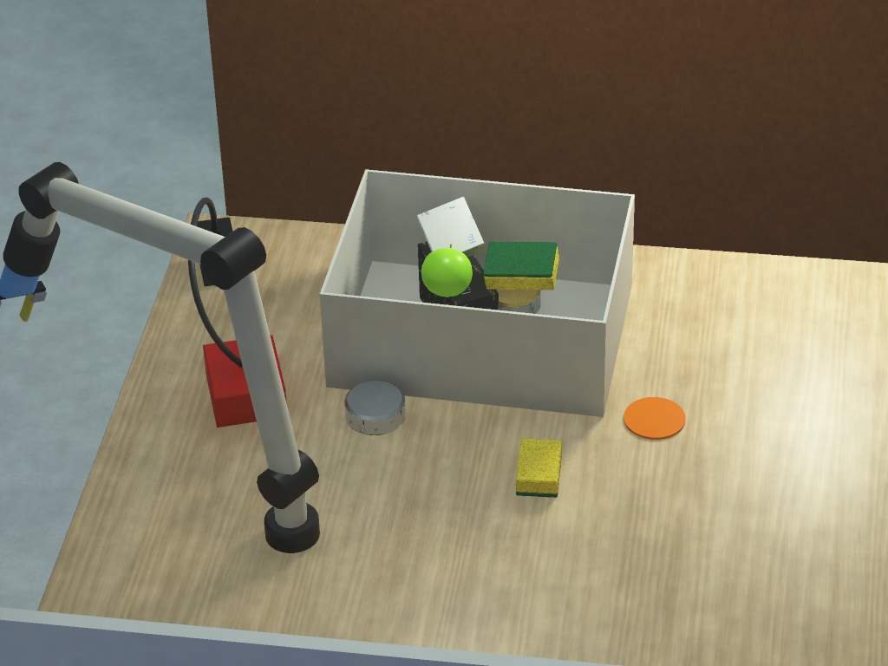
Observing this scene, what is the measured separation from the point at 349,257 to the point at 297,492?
0.490 metres

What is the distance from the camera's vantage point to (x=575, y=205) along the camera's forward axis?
3.702 metres

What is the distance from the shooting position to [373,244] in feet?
12.536

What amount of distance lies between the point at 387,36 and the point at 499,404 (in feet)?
2.384

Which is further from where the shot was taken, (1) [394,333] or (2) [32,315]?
(2) [32,315]

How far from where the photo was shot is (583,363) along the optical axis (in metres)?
3.501

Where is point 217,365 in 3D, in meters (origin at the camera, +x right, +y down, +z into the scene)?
(-0.320, 0.046, 3.575)

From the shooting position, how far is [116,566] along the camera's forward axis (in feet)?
10.978

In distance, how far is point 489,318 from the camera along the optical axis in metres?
3.482

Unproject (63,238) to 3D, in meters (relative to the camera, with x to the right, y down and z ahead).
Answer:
(-0.801, -0.200, 5.334)

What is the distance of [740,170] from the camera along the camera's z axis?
4.059m

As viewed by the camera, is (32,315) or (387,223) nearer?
(387,223)

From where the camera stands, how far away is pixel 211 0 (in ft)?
13.136

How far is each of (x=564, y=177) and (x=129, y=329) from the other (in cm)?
130.3

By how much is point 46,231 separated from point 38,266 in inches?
2.32

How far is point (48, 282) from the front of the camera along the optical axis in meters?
5.218

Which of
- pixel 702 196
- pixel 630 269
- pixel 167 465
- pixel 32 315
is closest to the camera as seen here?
pixel 167 465
